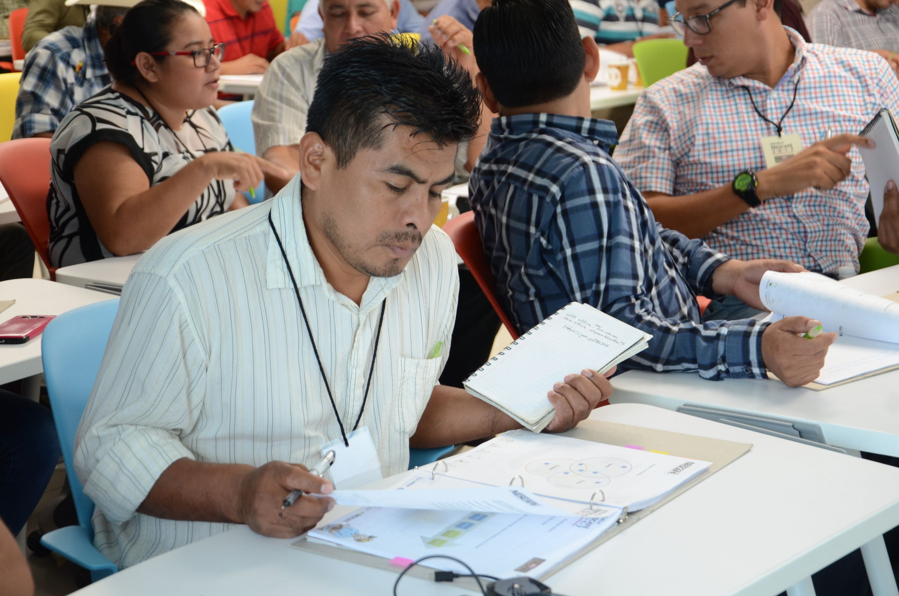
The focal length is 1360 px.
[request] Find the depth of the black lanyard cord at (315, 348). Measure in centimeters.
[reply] 151.4 centimeters
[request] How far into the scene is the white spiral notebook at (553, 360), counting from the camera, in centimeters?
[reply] 156.6 centimeters
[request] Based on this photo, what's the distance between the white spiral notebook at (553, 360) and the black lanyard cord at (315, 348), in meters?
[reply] 0.273 meters
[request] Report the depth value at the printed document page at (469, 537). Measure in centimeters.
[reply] 128.5 centimeters
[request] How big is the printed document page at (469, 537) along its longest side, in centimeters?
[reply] 28.6 centimeters
